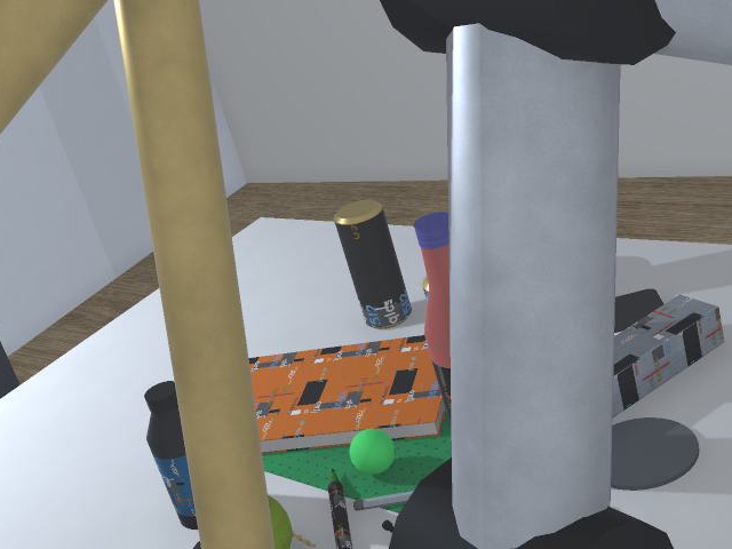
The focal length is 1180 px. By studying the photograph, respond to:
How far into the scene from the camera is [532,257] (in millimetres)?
531

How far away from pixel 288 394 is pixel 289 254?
38.8 cm

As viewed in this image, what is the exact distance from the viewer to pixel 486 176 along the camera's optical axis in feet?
1.737

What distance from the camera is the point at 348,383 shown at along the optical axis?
1.162 metres

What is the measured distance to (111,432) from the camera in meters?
1.234

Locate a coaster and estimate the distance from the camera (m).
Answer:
(651, 453), 0.954 m

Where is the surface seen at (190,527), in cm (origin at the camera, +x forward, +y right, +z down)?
(103.8, -15.4, 22.2)

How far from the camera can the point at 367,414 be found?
1.101 meters

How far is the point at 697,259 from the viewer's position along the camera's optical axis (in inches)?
48.49

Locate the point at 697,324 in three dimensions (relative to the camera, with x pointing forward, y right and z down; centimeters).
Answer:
(105.0, 29.4, 4.4)

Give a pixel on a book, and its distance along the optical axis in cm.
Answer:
[345, 394], 114.5 cm

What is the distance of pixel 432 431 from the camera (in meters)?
1.067

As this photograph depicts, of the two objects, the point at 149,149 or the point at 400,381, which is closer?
the point at 149,149

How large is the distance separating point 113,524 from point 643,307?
0.544 metres

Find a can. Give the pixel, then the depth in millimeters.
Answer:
[373, 263], 1241 millimeters

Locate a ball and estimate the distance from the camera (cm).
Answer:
(372,451), 101.5 cm

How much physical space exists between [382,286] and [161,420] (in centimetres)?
33.5

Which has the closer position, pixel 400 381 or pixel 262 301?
pixel 400 381

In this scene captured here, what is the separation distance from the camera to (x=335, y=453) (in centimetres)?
108.5

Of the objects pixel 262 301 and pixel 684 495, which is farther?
pixel 262 301

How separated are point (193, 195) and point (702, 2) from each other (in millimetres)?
305
